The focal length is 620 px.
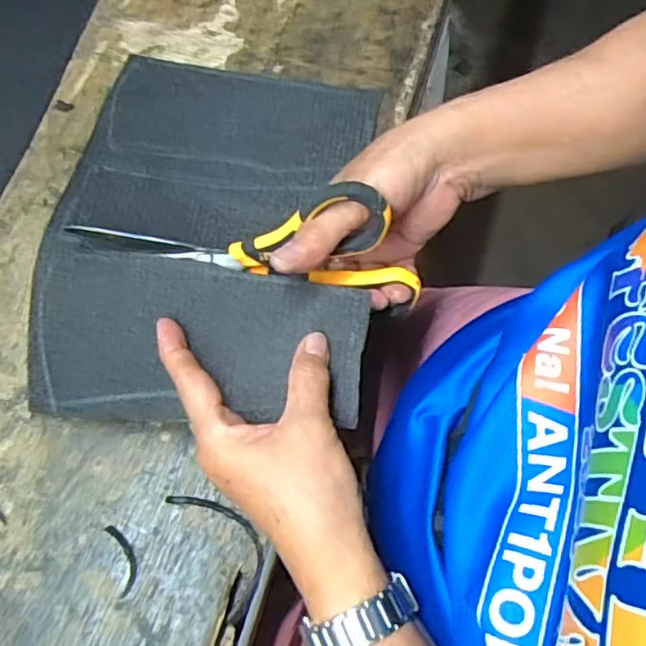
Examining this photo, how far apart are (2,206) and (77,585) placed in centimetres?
25.6

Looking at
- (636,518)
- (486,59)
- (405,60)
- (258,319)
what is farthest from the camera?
(486,59)

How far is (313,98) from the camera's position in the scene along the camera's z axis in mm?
461

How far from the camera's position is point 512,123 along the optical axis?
0.331m

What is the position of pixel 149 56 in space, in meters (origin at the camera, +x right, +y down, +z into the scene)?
(-0.134, -0.206, 0.476)

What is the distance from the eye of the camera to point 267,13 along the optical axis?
496 millimetres

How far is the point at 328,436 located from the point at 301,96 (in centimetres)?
28.1

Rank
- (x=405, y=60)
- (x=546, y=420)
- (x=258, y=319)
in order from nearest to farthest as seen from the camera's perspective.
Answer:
(x=546, y=420), (x=258, y=319), (x=405, y=60)

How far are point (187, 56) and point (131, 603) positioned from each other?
1.268 feet

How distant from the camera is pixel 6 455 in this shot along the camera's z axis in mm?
368

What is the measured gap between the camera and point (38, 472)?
365mm

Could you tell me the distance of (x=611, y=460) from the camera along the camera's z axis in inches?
7.67

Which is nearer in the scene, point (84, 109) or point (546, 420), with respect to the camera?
point (546, 420)

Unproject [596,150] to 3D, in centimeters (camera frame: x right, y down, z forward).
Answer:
(14.9, -9.4, 33.6)

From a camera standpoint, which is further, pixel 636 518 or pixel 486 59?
pixel 486 59

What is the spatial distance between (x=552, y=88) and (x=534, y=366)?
0.549ft

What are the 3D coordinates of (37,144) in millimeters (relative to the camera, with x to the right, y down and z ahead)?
(-208, -130, 447)

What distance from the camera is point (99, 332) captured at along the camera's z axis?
35.8cm

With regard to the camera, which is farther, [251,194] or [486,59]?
[486,59]

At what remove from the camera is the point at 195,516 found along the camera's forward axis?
1.177 ft

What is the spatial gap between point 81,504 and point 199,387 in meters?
0.116

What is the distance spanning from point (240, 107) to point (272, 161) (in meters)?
0.055

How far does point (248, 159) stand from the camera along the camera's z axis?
1.449 ft
